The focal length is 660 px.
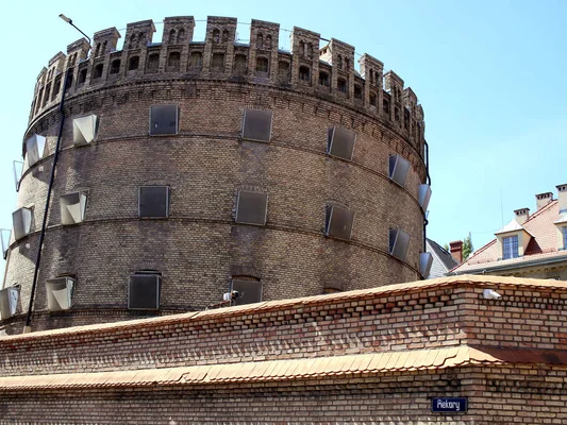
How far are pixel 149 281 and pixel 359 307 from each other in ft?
37.2

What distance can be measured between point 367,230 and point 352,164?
2.34 meters

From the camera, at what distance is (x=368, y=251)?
73.7 ft

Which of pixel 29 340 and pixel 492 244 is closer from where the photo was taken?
pixel 29 340

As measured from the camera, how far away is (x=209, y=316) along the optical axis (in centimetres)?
1174

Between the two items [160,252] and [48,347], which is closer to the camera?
[48,347]

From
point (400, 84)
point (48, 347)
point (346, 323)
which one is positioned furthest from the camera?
point (400, 84)

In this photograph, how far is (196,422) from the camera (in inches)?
450

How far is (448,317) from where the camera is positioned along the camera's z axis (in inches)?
356

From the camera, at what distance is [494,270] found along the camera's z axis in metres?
28.0

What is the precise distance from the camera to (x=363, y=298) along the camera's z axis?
32.6 ft

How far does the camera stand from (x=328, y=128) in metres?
22.7

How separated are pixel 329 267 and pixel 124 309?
652 centimetres

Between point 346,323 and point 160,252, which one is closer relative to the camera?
point 346,323

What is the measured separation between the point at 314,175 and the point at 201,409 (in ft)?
38.5

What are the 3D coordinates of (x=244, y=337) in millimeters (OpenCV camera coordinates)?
(-676, 2149, 11341)

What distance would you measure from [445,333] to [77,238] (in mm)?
15371

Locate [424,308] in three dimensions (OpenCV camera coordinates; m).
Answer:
(2.01, 1.37, 9.33)

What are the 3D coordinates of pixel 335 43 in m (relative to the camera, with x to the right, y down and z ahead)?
(1.87, -6.08, 23.57)

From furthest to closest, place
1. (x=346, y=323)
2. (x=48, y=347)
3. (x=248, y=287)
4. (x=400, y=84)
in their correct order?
(x=400, y=84)
(x=248, y=287)
(x=48, y=347)
(x=346, y=323)

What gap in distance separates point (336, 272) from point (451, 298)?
488 inches

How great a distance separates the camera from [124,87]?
893 inches

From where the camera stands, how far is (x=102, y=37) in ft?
78.2
